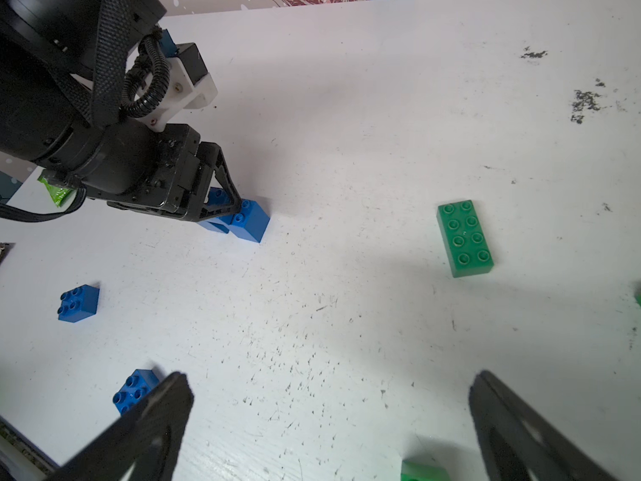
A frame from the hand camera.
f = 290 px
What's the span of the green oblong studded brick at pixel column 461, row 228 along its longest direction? about 66 mm
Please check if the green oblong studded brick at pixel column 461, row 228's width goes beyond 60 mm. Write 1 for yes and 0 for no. 0
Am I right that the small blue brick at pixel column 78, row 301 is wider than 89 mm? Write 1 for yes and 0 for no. 0
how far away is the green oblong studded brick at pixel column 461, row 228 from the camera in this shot about 266 mm
